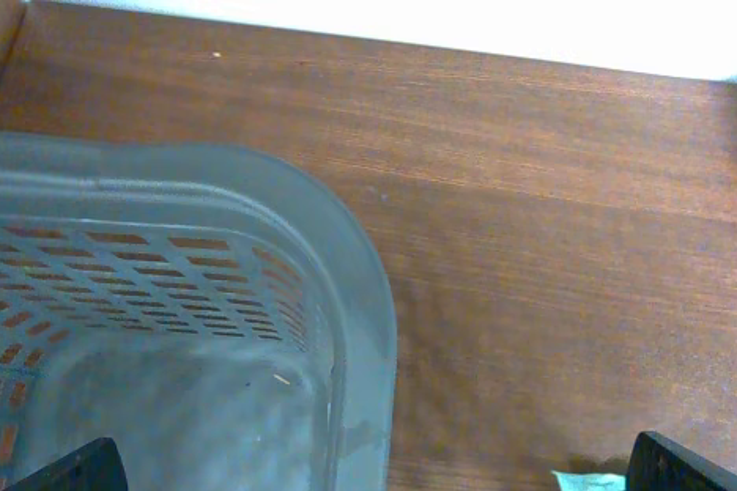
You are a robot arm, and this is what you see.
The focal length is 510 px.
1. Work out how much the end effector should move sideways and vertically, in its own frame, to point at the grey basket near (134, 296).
left by 15.3 cm, down by 7.4 cm
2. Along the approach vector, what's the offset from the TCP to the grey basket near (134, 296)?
roughly 21.1 cm
